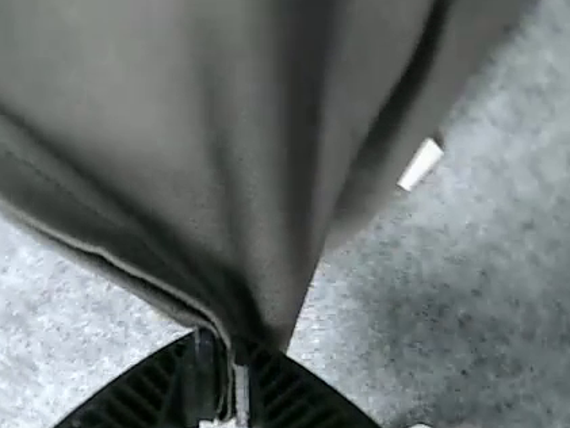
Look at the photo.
pixel (373, 314)–pixel (92, 374) distance (centimetres): 9.1
est. distance pixel (61, 106) to pixel (471, 394) (centimetres): 15.1
pixel (226, 289) z distance from camera (centimetres): 15.4
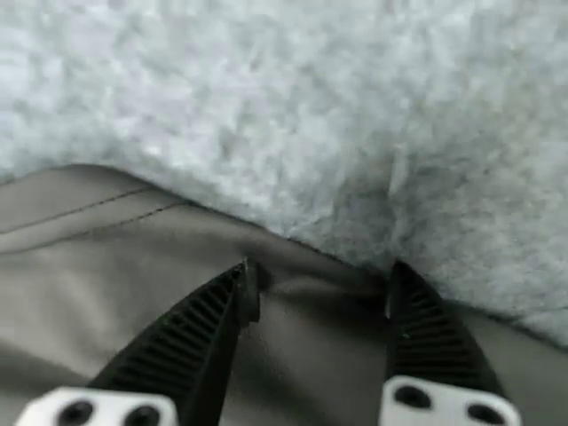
pixel (406, 90)–pixel (445, 382) distance (centimetres): 6.0
est. distance pixel (523, 182) to pixel (562, 169) (centimetres): 0.8
pixel (445, 382) z distance from camera (centimetres): 7.9
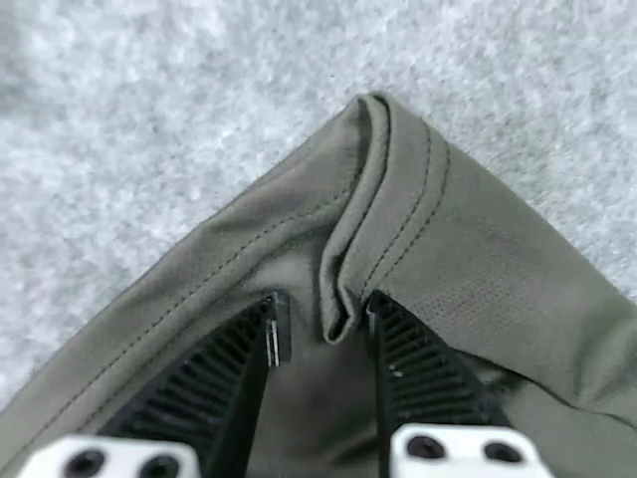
pixel (617, 203)–pixel (472, 355) distance (centimetres): 6.2
est. distance pixel (321, 120) to pixel (180, 274) (centimetres): 5.1
pixel (321, 120) z distance from camera (centimetres): 11.2
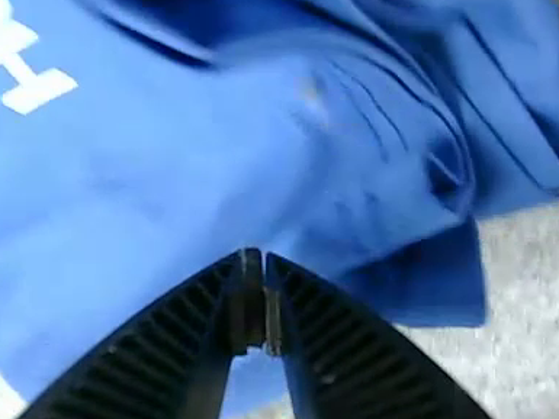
pixel (334, 382)–pixel (507, 39) distance (centimetres): 9.0
est. distance pixel (163, 345) to pixel (296, 310) (centimetres): 2.2
pixel (408, 54) z distance from camera (centimetres): 13.9
